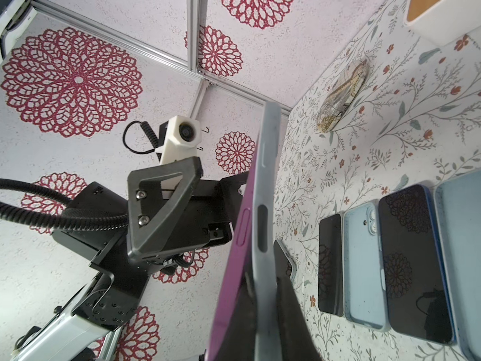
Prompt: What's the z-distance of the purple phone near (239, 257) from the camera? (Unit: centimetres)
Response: 9.7 cm.

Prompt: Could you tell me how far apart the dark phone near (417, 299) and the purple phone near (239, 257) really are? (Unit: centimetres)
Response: 23.1 cm.

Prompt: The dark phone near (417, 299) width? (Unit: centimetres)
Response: 6.5 cm.

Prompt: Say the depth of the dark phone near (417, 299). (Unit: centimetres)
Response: 22.5 cm.

